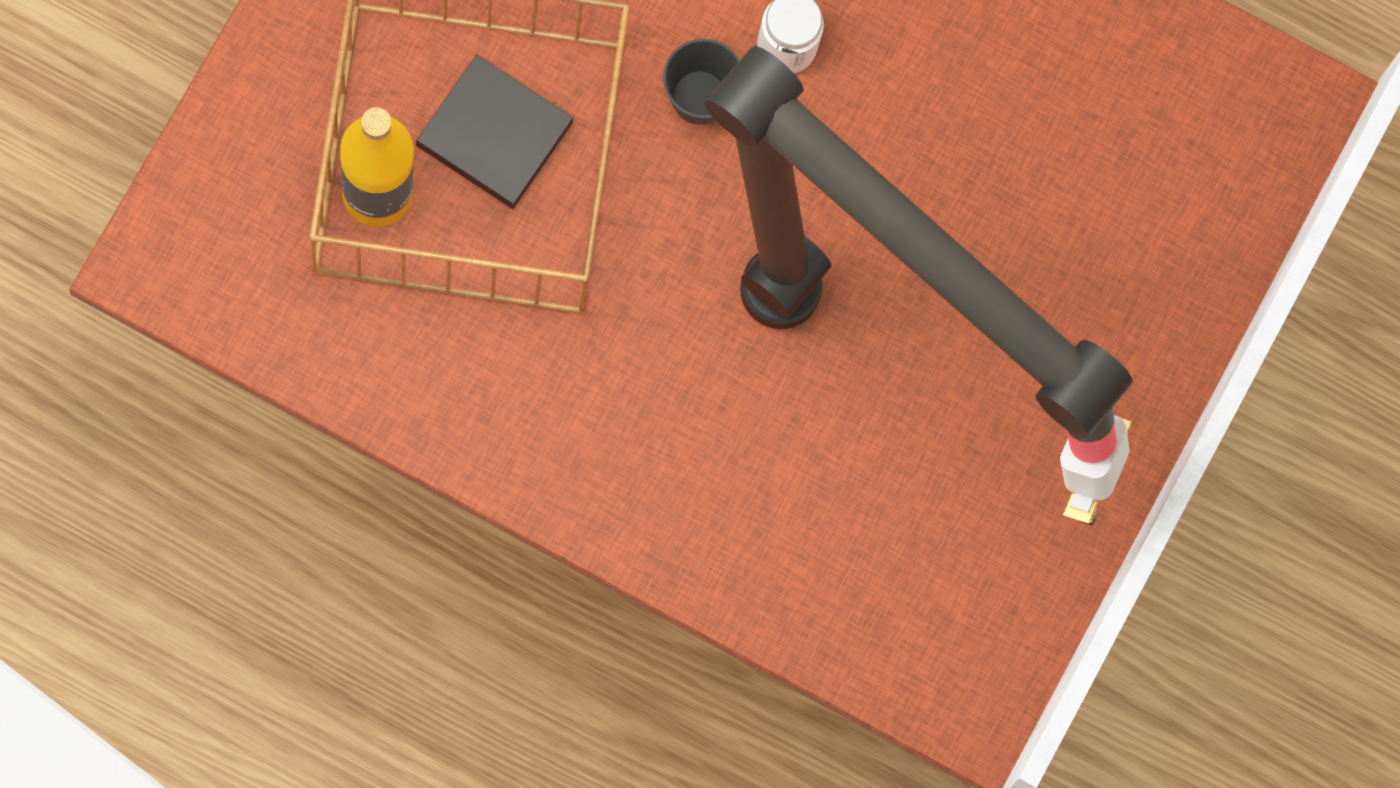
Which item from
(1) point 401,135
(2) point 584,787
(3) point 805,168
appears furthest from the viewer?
(2) point 584,787

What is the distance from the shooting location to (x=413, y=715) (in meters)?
6.211

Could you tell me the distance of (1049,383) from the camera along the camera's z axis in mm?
5011

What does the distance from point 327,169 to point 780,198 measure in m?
0.564

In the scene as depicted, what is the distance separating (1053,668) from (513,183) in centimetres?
77.6

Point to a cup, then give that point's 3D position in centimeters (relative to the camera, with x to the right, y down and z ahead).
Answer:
(696,76), at (-0.4, -34.4, 554.6)

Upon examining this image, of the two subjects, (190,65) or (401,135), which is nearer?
(401,135)

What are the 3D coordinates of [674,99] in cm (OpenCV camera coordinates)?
(-2.8, -31.9, 553.7)

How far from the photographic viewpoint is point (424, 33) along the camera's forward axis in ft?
18.184

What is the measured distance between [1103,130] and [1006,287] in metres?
0.613

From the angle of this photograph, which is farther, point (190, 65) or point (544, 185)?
point (190, 65)

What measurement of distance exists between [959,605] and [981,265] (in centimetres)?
58.0

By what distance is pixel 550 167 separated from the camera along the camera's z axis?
552.1 centimetres

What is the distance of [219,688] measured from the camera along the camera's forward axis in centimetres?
620.4

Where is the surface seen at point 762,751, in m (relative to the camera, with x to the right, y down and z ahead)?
(0.076, 0.435, 6.226)

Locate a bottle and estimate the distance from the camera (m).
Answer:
[377,168], 5.292 m

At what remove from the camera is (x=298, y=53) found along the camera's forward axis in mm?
5530

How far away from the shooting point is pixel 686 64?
18.112 feet

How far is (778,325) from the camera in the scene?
547.8cm
